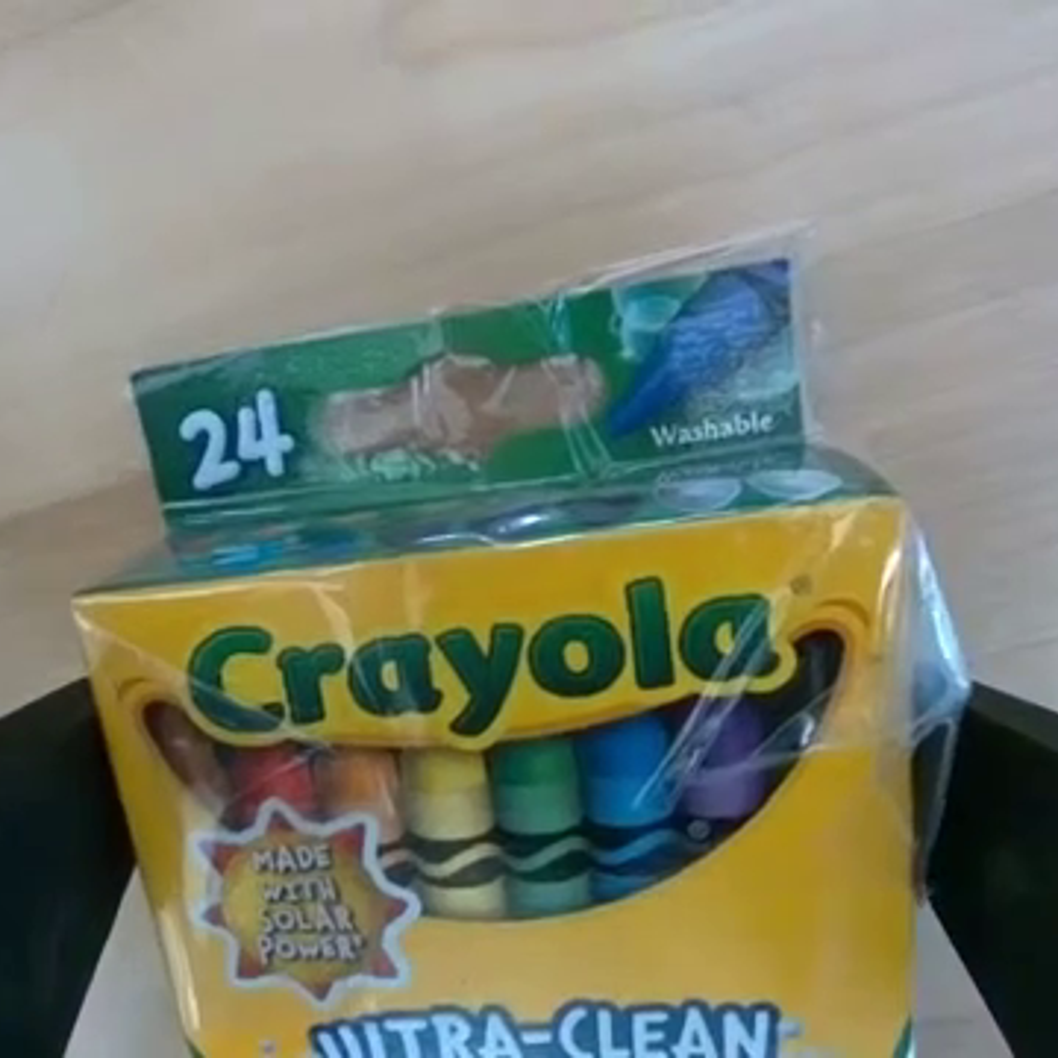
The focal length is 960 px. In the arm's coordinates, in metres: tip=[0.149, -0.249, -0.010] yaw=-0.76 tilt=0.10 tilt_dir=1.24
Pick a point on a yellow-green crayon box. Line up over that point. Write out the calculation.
Yellow-green crayon box: at (506, 794)
Spot straight below the gripper: (495, 706)
Error right in the image ≈ 0.000 m
Error up in the image ≈ 0.004 m
Image right, in the arm's axes = (cos(yaw), sin(yaw)) = (cos(-0.76), sin(-0.76)) = (0.725, -0.689)
Image up, in the arm's axes = (-sin(yaw), cos(yaw)) = (0.689, 0.725)
Move = error right · image right + error up · image up = 0.000 · (0.725, -0.689) + 0.004 · (0.689, 0.725) = (0.003, 0.003) m
Goal = tip + move = (0.149, -0.249) + (0.003, 0.003) = (0.152, -0.246) m
Distance to move = √(0.003² + 0.003²) = 0.004 m
Lined up before the move (within 0.02 m)? 0.004 < 0.02, so yes
